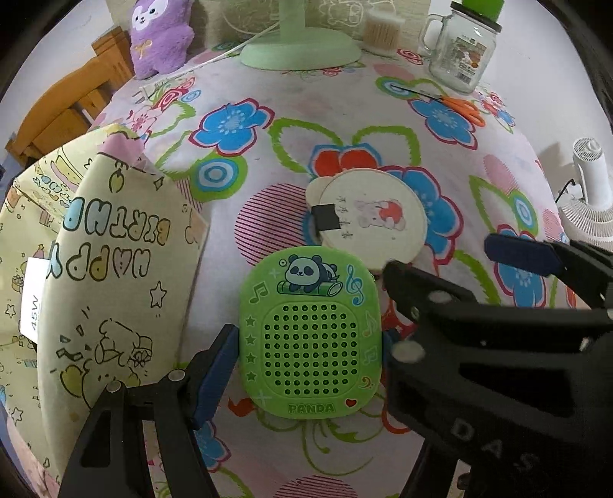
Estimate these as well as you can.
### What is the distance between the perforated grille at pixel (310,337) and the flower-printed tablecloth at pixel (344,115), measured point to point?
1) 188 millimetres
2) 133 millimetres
1

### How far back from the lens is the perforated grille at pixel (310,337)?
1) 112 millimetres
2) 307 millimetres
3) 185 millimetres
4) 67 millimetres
1

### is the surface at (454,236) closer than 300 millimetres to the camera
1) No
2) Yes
2

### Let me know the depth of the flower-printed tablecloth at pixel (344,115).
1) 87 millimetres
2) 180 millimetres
2

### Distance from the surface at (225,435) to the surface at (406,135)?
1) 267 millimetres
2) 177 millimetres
1

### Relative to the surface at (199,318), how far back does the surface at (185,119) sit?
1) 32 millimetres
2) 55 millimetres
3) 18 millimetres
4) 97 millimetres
2

